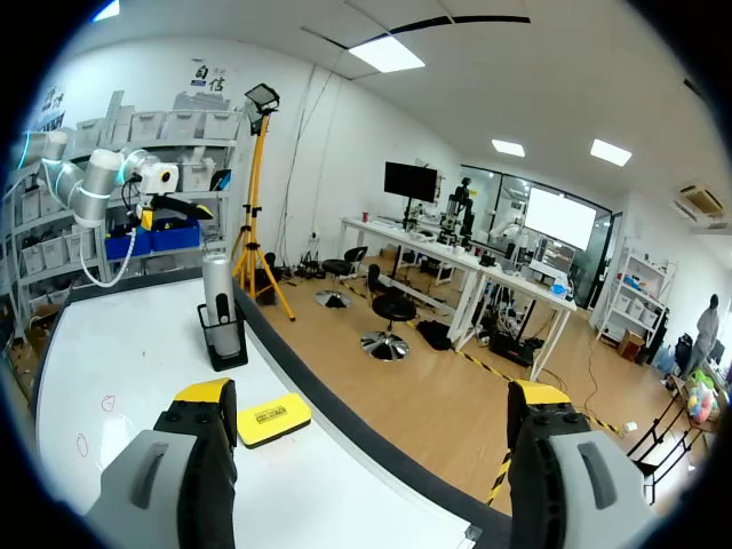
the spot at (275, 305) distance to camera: 2.054 metres
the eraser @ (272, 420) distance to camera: 0.262 metres
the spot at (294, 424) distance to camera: 0.268 metres
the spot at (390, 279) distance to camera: 2.780 metres
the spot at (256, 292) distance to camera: 1.946 metres
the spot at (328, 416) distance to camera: 0.322 metres
